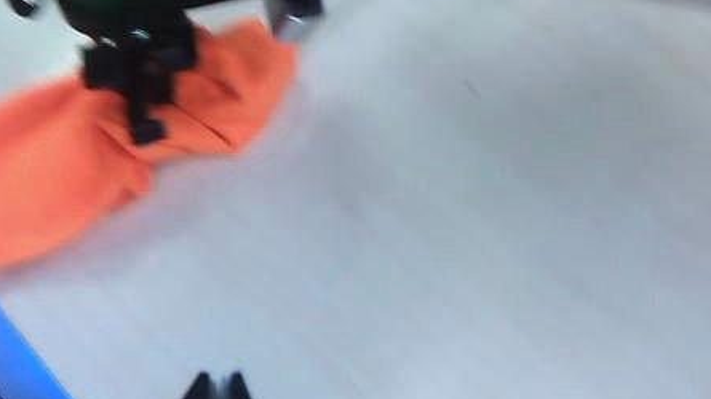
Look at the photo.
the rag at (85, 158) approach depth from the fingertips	0.266 meters
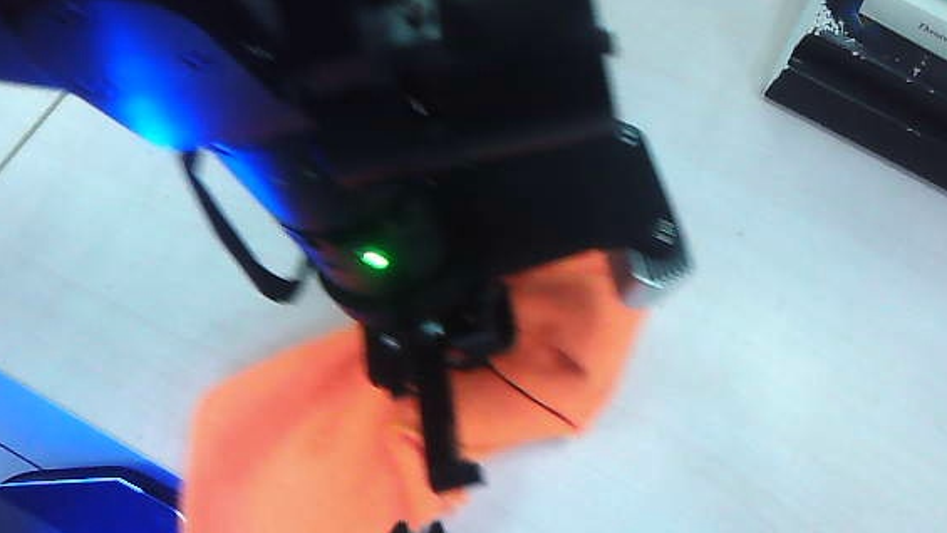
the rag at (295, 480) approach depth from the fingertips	0.172 meters
